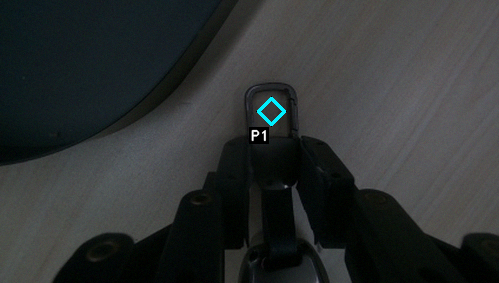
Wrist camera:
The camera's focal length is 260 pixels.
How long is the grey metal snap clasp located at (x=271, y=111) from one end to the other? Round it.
That's around 4cm.
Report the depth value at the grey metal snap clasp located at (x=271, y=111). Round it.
Depth: 11cm.
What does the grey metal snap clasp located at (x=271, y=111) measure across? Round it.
My estimate is 2cm.
